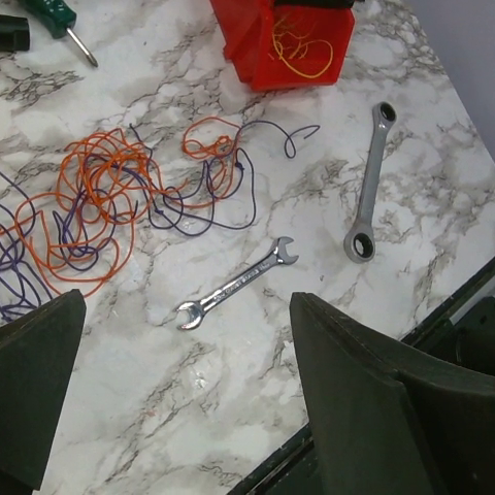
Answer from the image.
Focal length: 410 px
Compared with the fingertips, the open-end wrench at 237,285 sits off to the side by 1.4 inches to the right.
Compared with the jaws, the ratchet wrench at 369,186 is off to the right.
